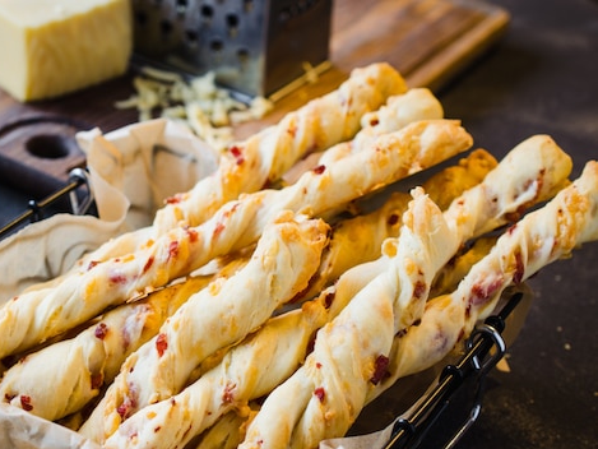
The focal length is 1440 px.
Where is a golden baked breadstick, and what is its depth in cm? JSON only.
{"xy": [189, 246], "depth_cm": 56.8}
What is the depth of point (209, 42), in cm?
79.2
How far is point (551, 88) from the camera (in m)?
0.852
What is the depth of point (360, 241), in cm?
59.2
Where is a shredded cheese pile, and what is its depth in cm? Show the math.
Position in the image: (193, 105)
Edges: (135, 89), (260, 117)
Size in pixels = sqrt((260 - 135)^2 + (117 - 89)^2) = 128 px
True size ≈ 7.0 cm
Distance from the camera = focal length * true size / size in pixels = 1440 * 7.0 / 128 = 78.8 cm
